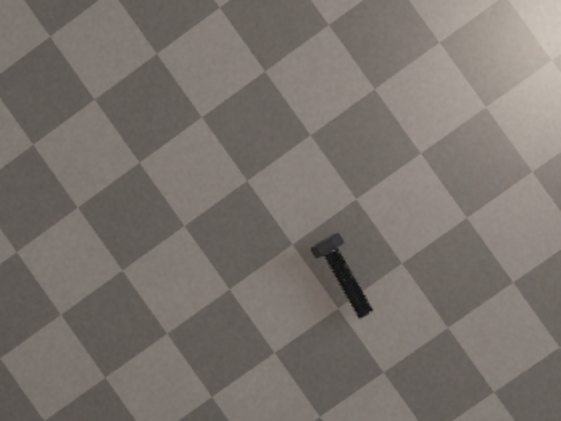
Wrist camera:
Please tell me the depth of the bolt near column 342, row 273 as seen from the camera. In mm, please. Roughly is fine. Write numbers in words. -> Two hundred fifty millimetres
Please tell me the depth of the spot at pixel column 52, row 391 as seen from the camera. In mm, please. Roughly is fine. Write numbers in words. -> Two hundred seventy millimetres
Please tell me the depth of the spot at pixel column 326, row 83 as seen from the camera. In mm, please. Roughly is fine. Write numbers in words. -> Two hundred fifty-three millimetres
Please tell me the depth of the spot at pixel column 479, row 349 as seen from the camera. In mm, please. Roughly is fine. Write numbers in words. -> Two hundred fifty-four millimetres
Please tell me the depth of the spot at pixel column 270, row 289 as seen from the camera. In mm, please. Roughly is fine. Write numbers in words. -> Two hundred fifty-nine millimetres
